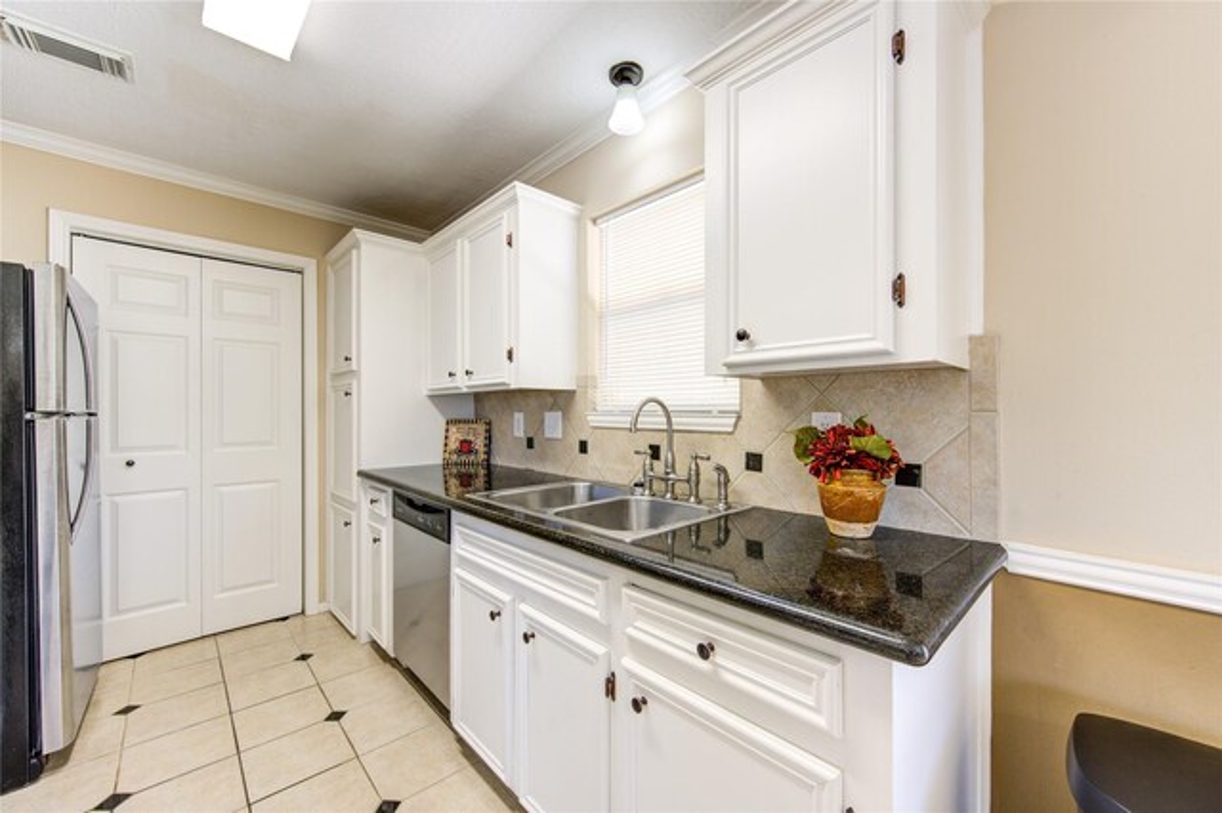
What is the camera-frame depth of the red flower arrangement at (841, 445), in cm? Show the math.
Edges: (793, 452), (897, 449)
Physical size across the line of sight: about 25.7 cm
Size in pixels = sqrt((897 - 793)^2 + (452 - 449)^2) = 104 px
Focal length: about 510 px
Depth = focal length * physical size / size in pixels = 510 * 25.7 / 104 = 126.0 cm
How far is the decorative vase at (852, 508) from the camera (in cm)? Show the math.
Edges: (816, 487), (888, 486)
Physical size across the line of sight: about 17.7 cm
Size in pixels = sqrt((888 - 816)^2 + (487 - 486)^2) = 72 px
Depth = focal length * physical size / size in pixels = 510 * 17.7 / 72 = 125.4 cm
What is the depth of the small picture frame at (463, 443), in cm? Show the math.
Edges: (466, 418), (466, 467)
Physical size across the line of sight: about 28.7 cm
Size in pixels = 467 - 418 = 49 px
Depth = focal length * physical size / size in pixels = 510 * 28.7 / 49 = 298.7 cm
